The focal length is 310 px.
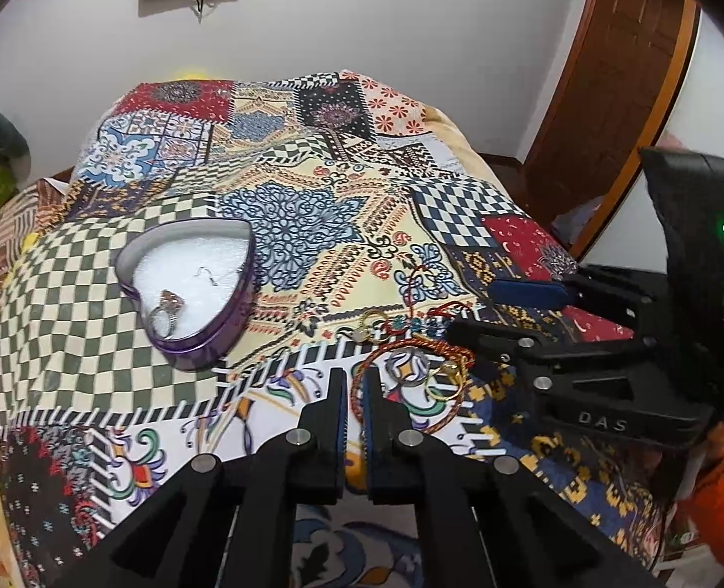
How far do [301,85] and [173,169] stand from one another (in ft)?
1.310

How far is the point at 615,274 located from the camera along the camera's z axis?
14.8 cm

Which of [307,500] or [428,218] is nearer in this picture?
[307,500]

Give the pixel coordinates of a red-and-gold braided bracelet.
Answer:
[409, 392]

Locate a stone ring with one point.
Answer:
(166, 310)

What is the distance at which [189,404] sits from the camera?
0.468ft

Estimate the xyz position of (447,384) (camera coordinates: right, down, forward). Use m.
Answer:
(0.044, 0.046, 0.148)

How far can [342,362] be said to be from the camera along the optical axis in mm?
148

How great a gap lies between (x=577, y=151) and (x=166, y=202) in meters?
2.018

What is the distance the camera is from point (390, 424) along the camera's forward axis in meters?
0.090

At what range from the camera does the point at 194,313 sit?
0.157m

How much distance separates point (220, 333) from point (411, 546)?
14.2 cm

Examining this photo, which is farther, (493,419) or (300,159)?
(300,159)

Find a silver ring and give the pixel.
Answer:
(409, 368)

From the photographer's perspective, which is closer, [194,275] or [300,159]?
[194,275]

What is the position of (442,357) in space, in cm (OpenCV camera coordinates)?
(4.4, 3.4, 15.9)

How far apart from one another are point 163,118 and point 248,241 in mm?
422

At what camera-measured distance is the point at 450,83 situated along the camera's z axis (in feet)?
4.382

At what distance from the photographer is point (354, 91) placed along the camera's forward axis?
58.4cm

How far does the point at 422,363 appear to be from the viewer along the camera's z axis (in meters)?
0.156

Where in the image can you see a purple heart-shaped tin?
(191, 288)

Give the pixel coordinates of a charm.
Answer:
[363,328]
